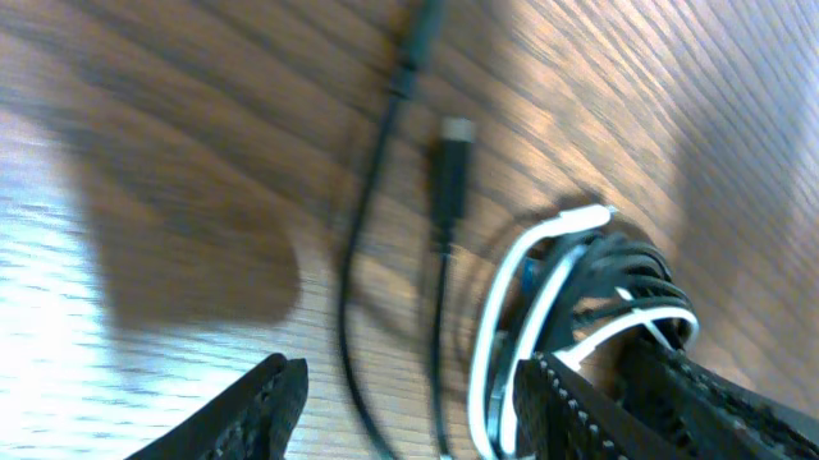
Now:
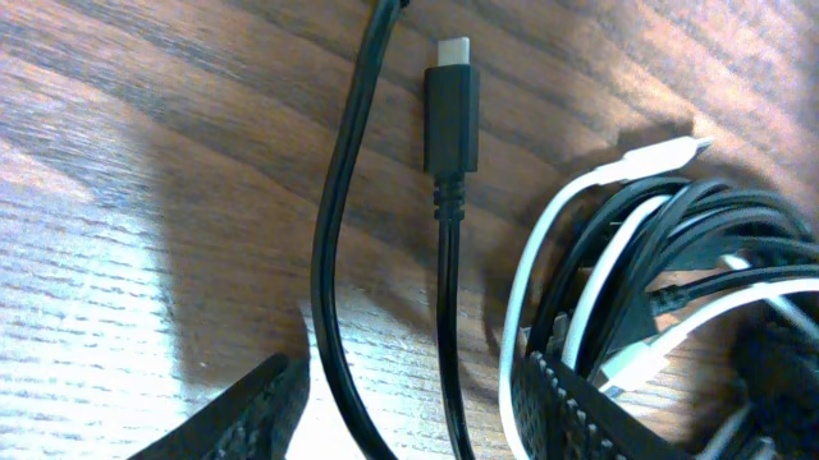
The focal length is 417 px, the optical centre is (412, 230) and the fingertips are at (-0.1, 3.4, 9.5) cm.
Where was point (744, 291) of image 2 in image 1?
[628, 316]
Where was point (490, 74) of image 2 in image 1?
[480, 147]
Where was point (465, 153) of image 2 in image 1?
[458, 206]
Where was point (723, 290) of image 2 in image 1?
[615, 314]
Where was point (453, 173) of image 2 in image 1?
[447, 219]
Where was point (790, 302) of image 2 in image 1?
[657, 323]
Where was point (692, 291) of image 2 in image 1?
[598, 314]
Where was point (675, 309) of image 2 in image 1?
[584, 326]
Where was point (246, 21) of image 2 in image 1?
[309, 89]
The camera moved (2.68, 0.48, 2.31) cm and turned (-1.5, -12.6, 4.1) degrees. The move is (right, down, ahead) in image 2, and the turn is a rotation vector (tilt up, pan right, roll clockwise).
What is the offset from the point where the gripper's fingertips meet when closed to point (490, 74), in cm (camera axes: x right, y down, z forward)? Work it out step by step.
In image 1: (480, 147)
Lens distortion: small
Without the rotation = (480, 147) rotated by (1.5, 12.6, -4.1) degrees = (573, 122)
Parallax in x = 573 − 490 = 83 px
Pixels from centre = 573 − 412 = 161 px
Depth = (focal length × move right − pixels from centre × move ahead) / parallax = (417 × 2.68 − 161 × 2.31) / 83 = (1117.56 − 371.91) / 83 = 745.65 / 83 = 9.0 cm
Right of the camera = (x − centre x) × depth / focal length = (490 − 412) × 9.0 / 417 = 1.7 cm
Down from the camera = (y − centre y) × depth / focal length = (74 − 230) × 9.0 / 417 = -3.4 cm
Offset = (right, down, depth) − fingertips = (1.7, -3.4, 9.0) − (-0.1, 3.4, 9.5) = (1.8, -6.8, -0.5) cm
Between the fingers? no
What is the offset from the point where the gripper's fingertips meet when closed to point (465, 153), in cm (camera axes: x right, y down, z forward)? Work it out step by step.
In image 1: (458, 206)
Lens distortion: small
Without the rotation = (458, 206) rotated by (1.5, 12.6, -4.1) degrees = (552, 187)
Parallax in x = 552 − 465 = 87 px
Pixels from centre = 552 − 412 = 140 px
Depth = (focal length × move right − pixels from centre × move ahead) / parallax = (417 × 2.68 − 140 × 2.31) / 87 = (1117.56 − 323.4) / 87 = 794.16 / 87 = 9.1 cm
Right of the camera = (x − centre x) × depth / focal length = (465 − 412) × 9.1 / 417 = 1.2 cm
Down from the camera = (y − centre y) × depth / focal length = (153 − 230) × 9.1 / 417 = -1.7 cm
Offset = (right, down, depth) − fingertips = (1.2, -1.7, 9.1) − (-0.1, 3.4, 9.5) = (1.3, -5.1, -0.4) cm
Between the fingers? no
